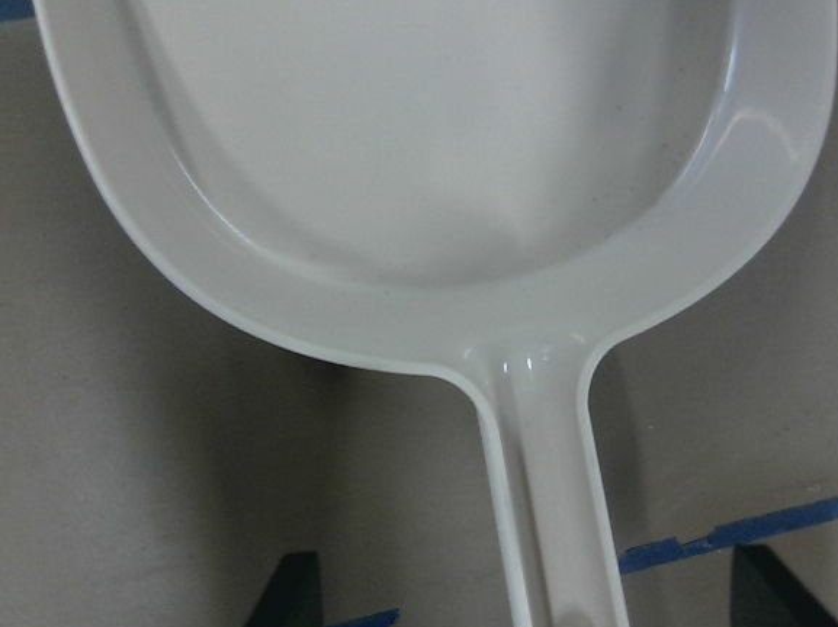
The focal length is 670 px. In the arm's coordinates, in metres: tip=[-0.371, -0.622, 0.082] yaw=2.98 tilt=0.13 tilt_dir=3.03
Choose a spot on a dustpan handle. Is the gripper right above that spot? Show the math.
Dustpan handle: at (559, 556)
Where the gripper would land: (507, 536)
Offset right in the picture ≈ 0.014 m
Offset up in the picture ≈ -0.007 m
Picture right, in the arm's axes = (cos(yaw), sin(yaw)) = (cos(2.98), sin(2.98)) = (-0.987, 0.161)
Picture up, in the arm's axes = (-sin(yaw), cos(yaw)) = (-0.161, -0.987)
Move = offset right × picture right + offset up × picture up = 0.014 × (-0.987, 0.161) + (-0.007) × (-0.161, -0.987) = (-0.013, 0.009) m
Goal = tip + move = (-0.371, -0.622) + (-0.013, 0.009) = (-0.384, -0.613) m
Distance to move = √((-0.013)² + 0.009²) = 0.016 m
Lined up (within 0.02 m)? 0.016 < 0.02, so yes
